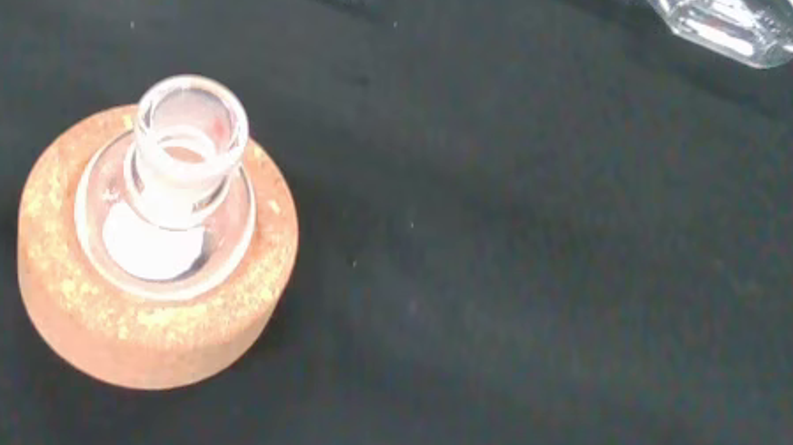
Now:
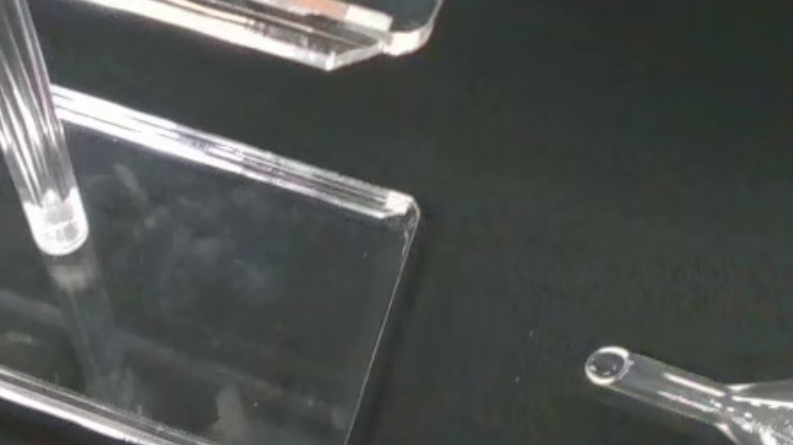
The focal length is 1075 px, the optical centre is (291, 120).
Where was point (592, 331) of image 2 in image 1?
out of view
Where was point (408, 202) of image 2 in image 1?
out of view
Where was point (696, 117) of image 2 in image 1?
out of view
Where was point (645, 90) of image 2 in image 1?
out of view
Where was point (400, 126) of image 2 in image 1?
out of view
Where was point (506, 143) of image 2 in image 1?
out of view
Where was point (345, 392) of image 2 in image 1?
out of view
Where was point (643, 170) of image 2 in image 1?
out of view
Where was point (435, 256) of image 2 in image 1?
out of view
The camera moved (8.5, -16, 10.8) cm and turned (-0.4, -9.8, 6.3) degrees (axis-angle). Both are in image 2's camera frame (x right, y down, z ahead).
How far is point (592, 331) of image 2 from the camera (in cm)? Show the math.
Match in image 1: out of view, so can't triangulate
Depth by eye ≈ 31.8 cm
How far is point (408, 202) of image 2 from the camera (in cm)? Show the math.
Match in image 1: out of view, so can't triangulate
Depth by eye ≈ 33.8 cm
